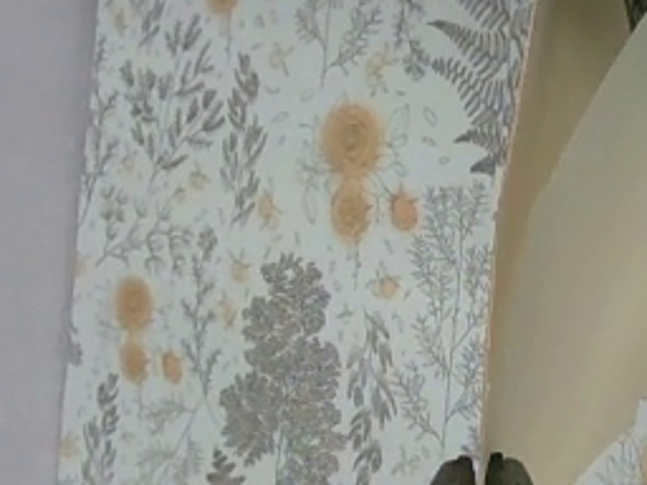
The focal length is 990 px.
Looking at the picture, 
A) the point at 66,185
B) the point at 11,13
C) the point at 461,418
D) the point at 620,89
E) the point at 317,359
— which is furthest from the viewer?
the point at 66,185

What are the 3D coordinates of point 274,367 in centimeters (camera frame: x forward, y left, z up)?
(63.7, 3.0, -8.0)

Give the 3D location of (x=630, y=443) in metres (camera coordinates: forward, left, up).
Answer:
(0.475, -0.154, -0.100)

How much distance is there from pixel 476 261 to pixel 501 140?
67 millimetres

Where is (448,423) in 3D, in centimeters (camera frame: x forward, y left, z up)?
(55.1, -7.0, -10.2)

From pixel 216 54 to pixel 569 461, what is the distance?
510mm

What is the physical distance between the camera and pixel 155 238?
2.316 ft

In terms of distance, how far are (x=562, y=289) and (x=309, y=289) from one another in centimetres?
44.6

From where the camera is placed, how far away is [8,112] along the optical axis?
2.344ft

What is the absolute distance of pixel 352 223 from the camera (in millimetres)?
594

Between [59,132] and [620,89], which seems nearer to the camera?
[620,89]

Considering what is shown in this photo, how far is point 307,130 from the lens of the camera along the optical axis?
61.7 centimetres

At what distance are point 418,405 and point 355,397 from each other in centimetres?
4.7

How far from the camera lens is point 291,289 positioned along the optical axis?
627 mm

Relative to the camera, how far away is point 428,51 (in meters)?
0.56

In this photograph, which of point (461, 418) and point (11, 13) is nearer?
point (461, 418)

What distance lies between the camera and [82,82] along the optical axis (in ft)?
2.46

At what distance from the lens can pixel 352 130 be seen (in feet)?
1.95

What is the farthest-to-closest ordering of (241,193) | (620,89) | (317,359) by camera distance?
(241,193), (317,359), (620,89)

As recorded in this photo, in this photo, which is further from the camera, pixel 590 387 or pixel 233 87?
pixel 233 87

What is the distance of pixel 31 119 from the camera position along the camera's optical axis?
72.6 cm

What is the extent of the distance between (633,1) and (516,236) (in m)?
0.04

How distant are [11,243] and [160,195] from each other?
0.372ft
